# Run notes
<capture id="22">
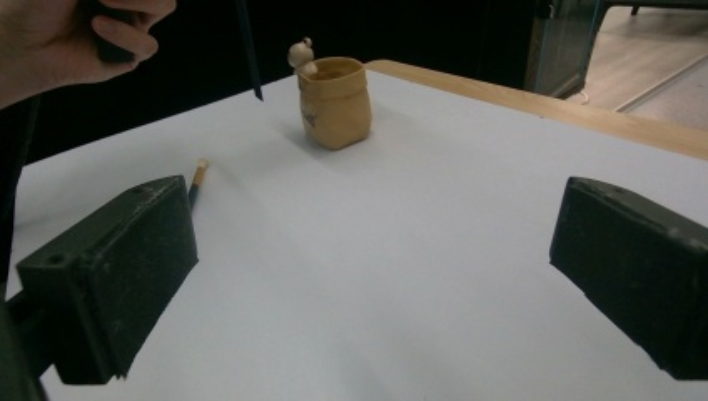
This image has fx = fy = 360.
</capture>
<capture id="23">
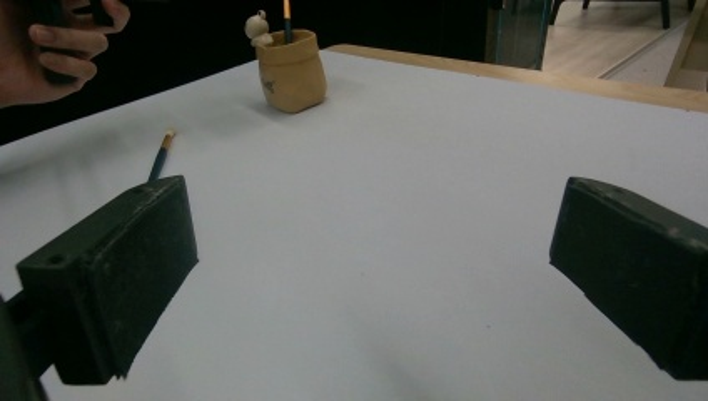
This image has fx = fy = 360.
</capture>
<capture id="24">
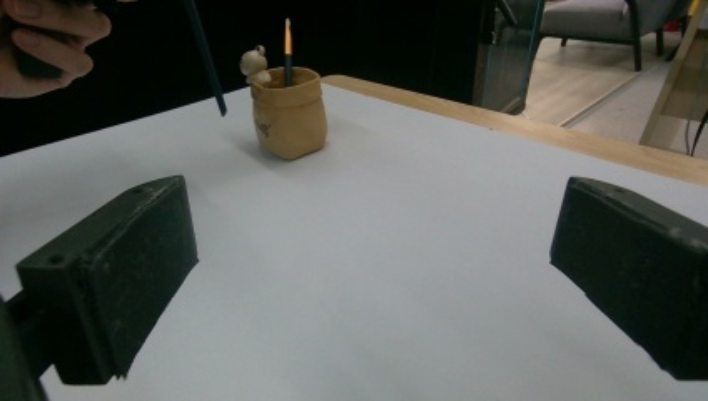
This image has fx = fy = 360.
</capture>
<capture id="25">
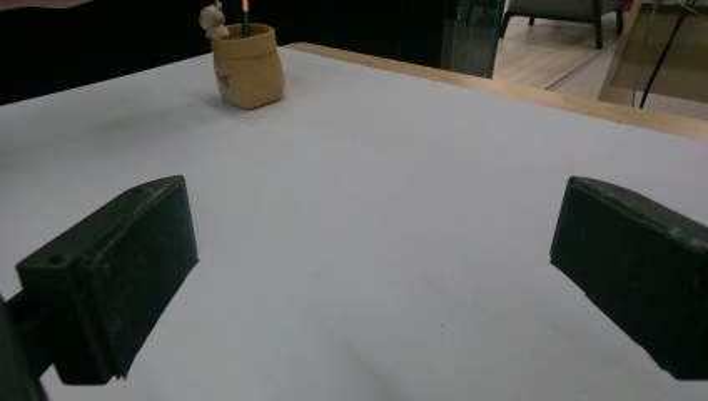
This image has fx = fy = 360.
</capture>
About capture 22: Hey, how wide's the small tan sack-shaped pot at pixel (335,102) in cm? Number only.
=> 7.1
